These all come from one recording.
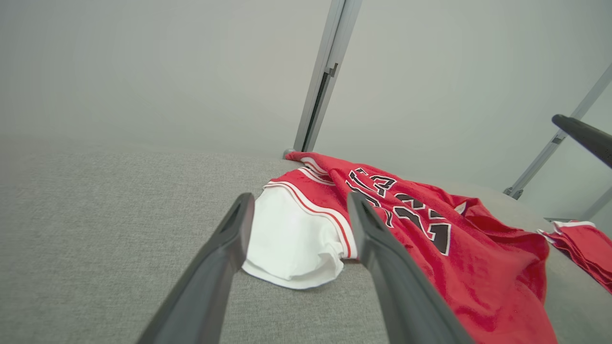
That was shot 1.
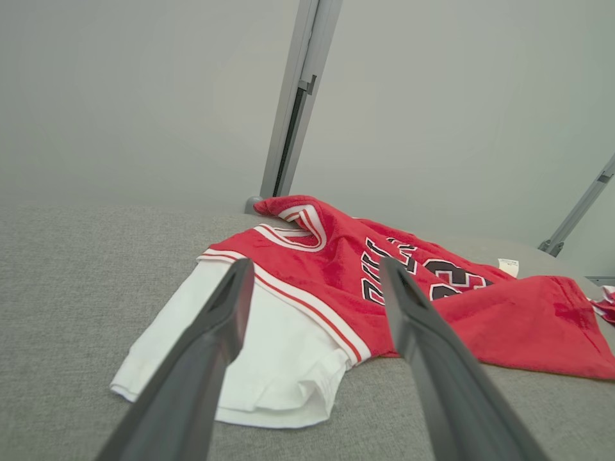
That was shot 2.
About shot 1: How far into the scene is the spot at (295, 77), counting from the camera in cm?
61.6 centimeters
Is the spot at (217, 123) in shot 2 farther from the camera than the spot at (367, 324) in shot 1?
yes
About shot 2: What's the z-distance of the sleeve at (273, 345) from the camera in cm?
19.9 centimeters
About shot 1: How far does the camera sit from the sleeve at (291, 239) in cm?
22.9 centimeters
